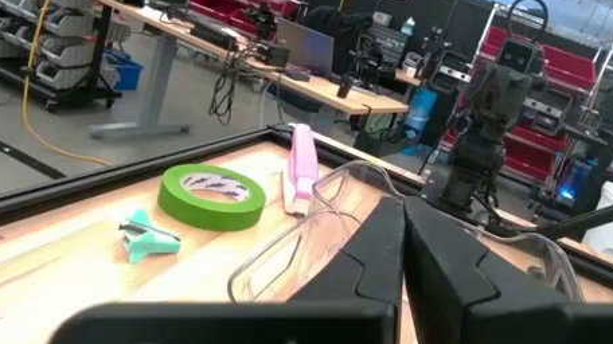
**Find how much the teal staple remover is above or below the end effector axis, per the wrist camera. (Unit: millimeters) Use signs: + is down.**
160

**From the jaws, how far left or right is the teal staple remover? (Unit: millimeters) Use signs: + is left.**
207

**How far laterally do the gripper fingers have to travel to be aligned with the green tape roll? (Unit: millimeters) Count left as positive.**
174

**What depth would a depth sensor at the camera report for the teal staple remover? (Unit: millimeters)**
391

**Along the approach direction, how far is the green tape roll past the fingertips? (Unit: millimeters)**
317

